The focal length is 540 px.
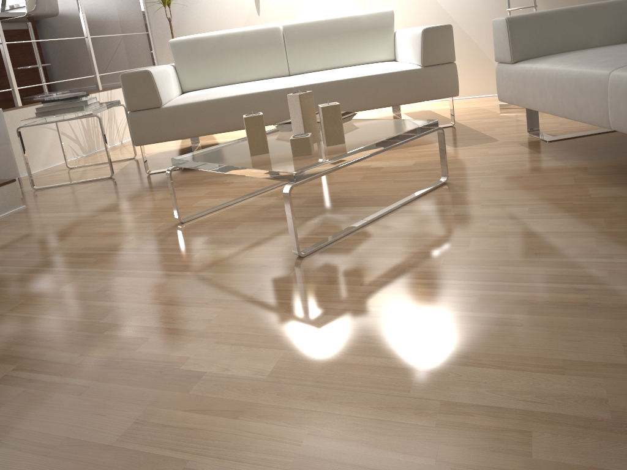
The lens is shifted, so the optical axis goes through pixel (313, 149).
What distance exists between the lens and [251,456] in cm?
83

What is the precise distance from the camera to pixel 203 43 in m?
3.40

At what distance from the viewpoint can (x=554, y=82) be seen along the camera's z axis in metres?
1.99

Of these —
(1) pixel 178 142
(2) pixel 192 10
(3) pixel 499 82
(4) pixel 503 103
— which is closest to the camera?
(3) pixel 499 82

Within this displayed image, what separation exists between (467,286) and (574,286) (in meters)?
0.23

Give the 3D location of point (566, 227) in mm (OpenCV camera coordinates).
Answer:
(703, 217, 1488)

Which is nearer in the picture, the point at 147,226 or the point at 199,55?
the point at 147,226

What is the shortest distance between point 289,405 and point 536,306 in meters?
0.55

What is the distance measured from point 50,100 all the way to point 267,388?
263 centimetres

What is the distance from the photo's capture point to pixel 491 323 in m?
1.08

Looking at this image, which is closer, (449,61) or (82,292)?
(82,292)

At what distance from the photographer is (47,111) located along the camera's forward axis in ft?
9.99

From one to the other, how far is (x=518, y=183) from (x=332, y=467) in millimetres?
1382

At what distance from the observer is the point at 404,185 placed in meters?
2.10

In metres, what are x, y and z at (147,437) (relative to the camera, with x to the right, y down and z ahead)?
(-0.28, 0.49, 0.90)

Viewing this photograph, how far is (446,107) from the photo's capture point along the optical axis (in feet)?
12.4

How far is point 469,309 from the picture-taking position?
115 cm

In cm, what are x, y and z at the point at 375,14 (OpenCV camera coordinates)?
(40, -86, 345)

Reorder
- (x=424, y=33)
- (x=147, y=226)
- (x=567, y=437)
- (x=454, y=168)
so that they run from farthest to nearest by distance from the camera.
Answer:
(x=424, y=33)
(x=454, y=168)
(x=147, y=226)
(x=567, y=437)

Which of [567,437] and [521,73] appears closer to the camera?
[567,437]

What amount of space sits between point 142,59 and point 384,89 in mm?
2924

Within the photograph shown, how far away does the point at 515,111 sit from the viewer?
326 cm

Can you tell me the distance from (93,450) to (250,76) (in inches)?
106
